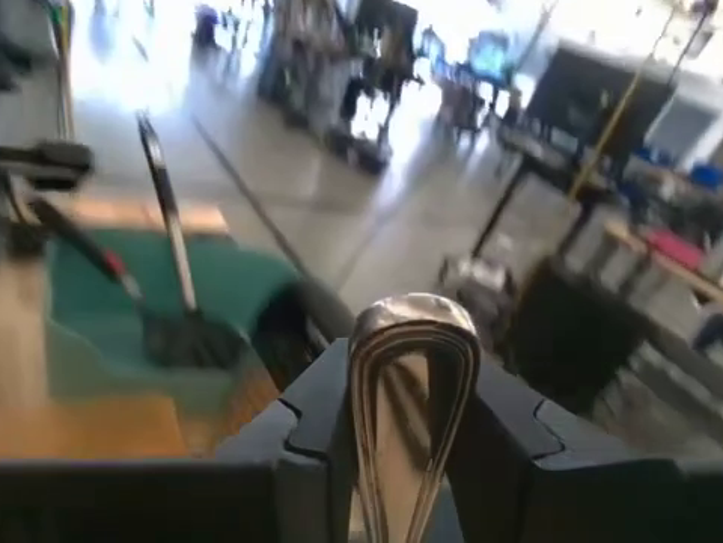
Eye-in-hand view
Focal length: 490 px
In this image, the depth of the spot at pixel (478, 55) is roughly 4.304 metres.
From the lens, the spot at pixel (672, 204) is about 2.848 metres away.
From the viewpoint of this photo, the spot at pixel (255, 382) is 0.416 metres away.
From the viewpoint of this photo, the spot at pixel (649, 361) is 2.928 metres away.
